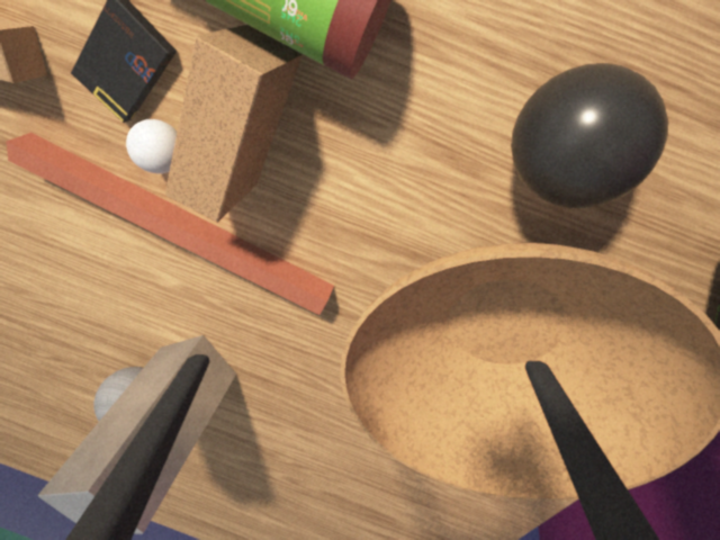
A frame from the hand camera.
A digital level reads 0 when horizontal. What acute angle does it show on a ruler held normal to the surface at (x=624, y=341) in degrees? 49
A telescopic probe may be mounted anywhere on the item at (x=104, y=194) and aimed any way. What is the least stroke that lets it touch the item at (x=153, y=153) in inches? 1.4
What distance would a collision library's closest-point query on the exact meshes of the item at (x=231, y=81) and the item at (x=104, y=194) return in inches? 2.0
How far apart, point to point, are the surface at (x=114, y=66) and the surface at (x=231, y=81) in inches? 4.5
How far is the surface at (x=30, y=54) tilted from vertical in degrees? 0
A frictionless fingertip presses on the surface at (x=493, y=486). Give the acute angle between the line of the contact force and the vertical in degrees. 78
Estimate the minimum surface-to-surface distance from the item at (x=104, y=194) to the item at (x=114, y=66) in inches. 2.0
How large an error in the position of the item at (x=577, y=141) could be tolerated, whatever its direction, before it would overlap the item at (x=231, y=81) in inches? 4.8
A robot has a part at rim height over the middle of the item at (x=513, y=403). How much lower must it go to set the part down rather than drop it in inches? 2.8
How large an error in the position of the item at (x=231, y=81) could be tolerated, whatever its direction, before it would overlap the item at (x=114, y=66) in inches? 1.5
